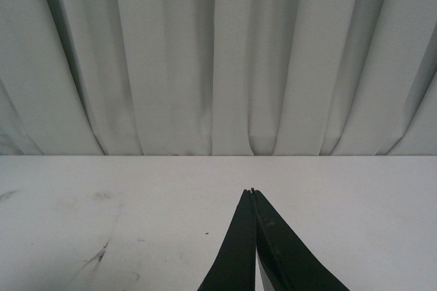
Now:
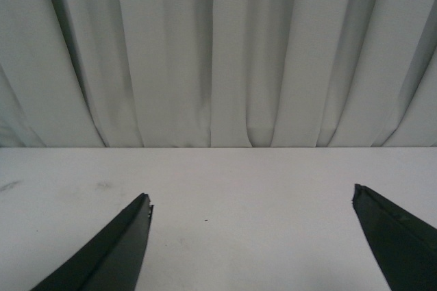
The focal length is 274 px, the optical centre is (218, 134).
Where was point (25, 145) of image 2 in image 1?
[22, 153]
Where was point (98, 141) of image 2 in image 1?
[97, 149]
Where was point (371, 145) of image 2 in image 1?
[376, 153]
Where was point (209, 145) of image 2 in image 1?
[210, 153]
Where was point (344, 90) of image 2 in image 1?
[348, 98]
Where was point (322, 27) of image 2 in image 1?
[326, 34]
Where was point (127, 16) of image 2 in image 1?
[126, 22]
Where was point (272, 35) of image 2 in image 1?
[275, 42]
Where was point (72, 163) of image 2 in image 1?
[70, 172]
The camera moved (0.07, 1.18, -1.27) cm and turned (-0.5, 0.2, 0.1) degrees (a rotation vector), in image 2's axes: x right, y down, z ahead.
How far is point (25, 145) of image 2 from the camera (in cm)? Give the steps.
Same point in image 1: (22, 153)
Lens distortion: small
Corrected for the turn = (22, 153) rotated by (0.5, -0.2, -0.1) degrees = (21, 151)
Shift in y = 151 − 145 = 6 px, too small to triangulate
Depth ≈ 59.6 cm
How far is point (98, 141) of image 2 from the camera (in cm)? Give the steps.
Same point in image 1: (97, 149)
Lens distortion: small
Corrected for the turn = (97, 149) rotated by (0.5, -0.2, -0.1) degrees = (96, 147)
Shift in y = 147 − 141 = 6 px, too small to triangulate
Depth ≈ 58.5 cm
